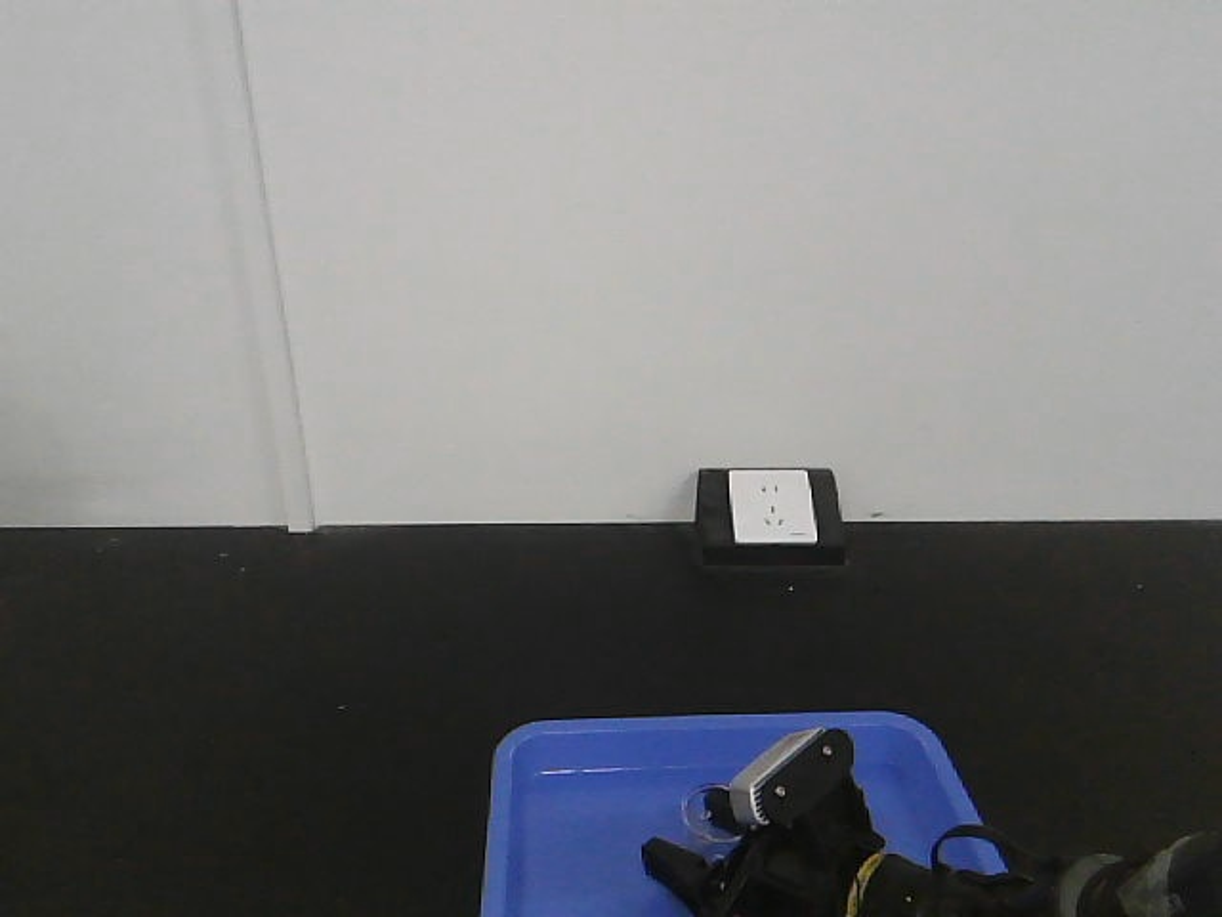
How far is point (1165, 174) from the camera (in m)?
0.898
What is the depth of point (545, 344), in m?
0.965
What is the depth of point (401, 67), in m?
0.853
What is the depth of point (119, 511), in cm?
104.5
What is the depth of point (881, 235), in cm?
92.6
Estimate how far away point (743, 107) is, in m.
0.870
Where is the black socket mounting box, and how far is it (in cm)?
(747, 518), 97.0 cm
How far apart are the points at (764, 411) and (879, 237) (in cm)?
20.8
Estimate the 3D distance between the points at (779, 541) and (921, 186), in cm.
37.5
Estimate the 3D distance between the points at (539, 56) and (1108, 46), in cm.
51.7
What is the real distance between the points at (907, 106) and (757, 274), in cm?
20.5
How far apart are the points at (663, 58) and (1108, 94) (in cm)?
41.7
